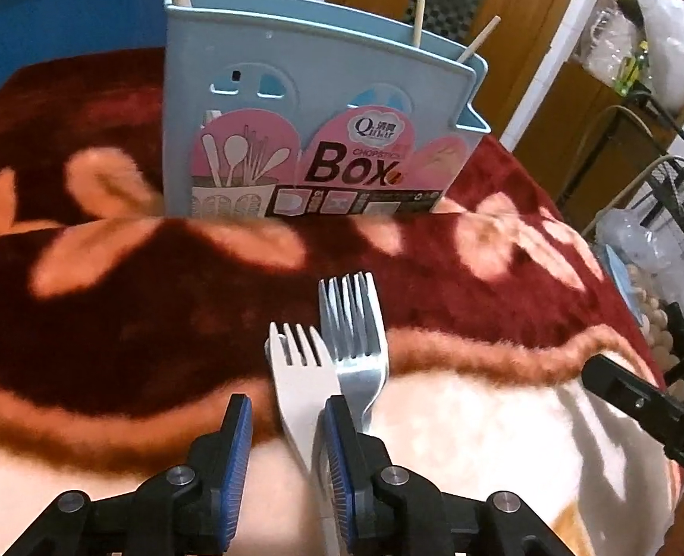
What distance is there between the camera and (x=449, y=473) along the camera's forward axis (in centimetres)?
13.1

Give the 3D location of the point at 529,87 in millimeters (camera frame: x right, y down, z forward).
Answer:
(785, -782, 1211)

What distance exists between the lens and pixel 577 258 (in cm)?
29.2

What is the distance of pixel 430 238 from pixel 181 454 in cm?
18.4

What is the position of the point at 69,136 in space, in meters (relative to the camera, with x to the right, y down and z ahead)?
(-0.187, -0.107, 0.194)

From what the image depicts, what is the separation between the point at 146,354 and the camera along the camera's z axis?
123 mm

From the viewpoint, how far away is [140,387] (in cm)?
11.5

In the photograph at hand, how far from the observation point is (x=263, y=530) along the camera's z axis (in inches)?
3.88

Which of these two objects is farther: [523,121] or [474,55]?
[523,121]

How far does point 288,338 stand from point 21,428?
11.3 cm

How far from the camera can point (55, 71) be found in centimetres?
26.2

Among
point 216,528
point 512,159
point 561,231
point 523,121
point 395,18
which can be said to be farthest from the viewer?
point 523,121

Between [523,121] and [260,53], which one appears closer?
[260,53]

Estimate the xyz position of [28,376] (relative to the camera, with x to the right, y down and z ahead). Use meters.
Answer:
(-0.119, 0.036, 0.098)

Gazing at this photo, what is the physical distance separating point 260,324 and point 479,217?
0.193 metres

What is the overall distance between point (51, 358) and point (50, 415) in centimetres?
2.4

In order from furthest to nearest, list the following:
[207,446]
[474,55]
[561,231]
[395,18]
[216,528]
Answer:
1. [395,18]
2. [561,231]
3. [474,55]
4. [207,446]
5. [216,528]

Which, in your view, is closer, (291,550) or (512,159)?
(291,550)

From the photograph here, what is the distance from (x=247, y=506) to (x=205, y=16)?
0.569 feet

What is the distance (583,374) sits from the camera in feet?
0.529

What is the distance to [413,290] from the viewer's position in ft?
0.618

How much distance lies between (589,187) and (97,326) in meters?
0.726

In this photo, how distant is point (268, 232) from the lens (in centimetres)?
18.5
